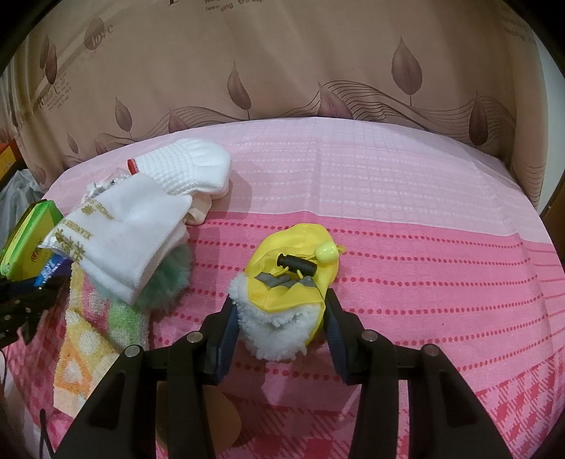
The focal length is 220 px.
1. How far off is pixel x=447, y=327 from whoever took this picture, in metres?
0.098
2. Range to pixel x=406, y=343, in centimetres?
9.9
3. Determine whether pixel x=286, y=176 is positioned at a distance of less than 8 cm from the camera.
nope
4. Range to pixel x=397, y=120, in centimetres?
27.2
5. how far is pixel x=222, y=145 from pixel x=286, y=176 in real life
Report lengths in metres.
0.119
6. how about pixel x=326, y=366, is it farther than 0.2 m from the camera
nope
